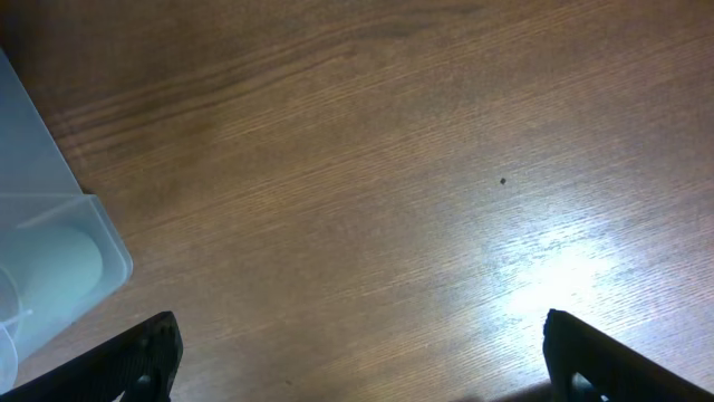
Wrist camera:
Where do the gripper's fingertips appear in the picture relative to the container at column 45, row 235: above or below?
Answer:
below
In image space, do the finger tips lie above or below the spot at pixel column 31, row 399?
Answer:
above
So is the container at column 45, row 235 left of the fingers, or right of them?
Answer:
left
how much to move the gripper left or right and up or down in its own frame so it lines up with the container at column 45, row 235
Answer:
0.236 m left; 0.067 m down
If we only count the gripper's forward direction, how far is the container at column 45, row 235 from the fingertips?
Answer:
0.164 m
